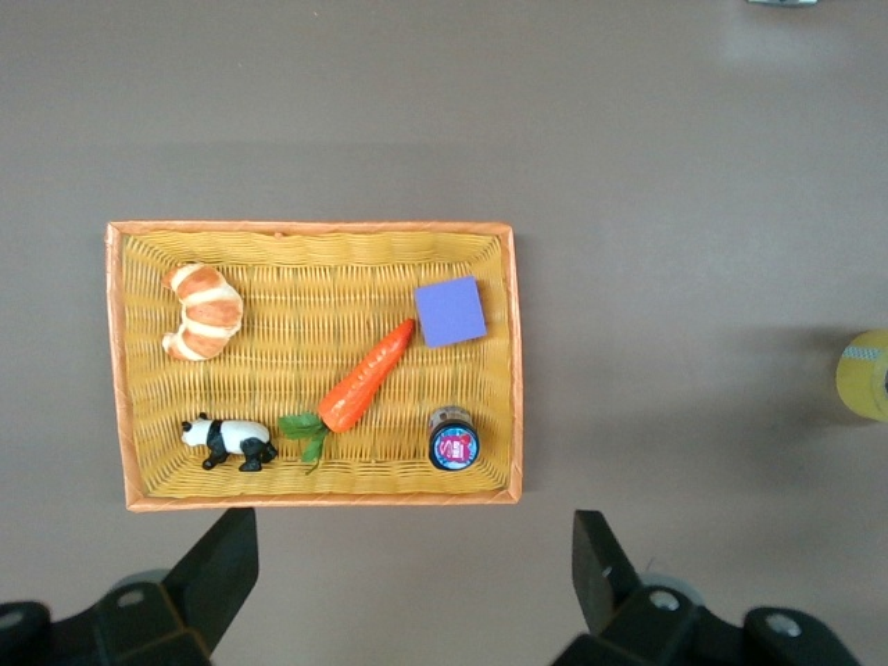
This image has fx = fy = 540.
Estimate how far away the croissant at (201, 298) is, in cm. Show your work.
Physical span: about 9.6 cm
Edge pixels: (201, 264), (203, 359)
Span in pixels = sqrt((203 - 201)^2 + (359 - 264)^2) = 95 px
Distance from the camera = focal length * physical span / span in pixels = 540 * 9.6 / 95 = 54.6 cm
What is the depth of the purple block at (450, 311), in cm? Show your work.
Physical span: about 6.1 cm
Edge pixels: (419, 319), (480, 305)
Span in pixels = sqrt((480 - 419)^2 + (319 - 305)^2) = 63 px
Distance from the camera = focal length * physical span / span in pixels = 540 * 6.1 / 63 = 52.3 cm
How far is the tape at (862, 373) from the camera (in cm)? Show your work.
Physical span: about 9.2 cm
Edge pixels: (862, 335), (862, 415)
Span in pixels = 415 - 335 = 80 px
Distance from the camera = focal length * physical span / span in pixels = 540 * 9.2 / 80 = 62.1 cm
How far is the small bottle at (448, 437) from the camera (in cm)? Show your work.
Physical span: about 4.6 cm
Edge pixels: (429, 437), (477, 437)
Span in pixels = 477 - 429 = 48 px
Distance from the camera = focal length * physical span / span in pixels = 540 * 4.6 / 48 = 51.8 cm
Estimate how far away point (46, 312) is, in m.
0.571
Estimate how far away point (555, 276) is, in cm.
60.3
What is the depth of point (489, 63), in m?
0.586
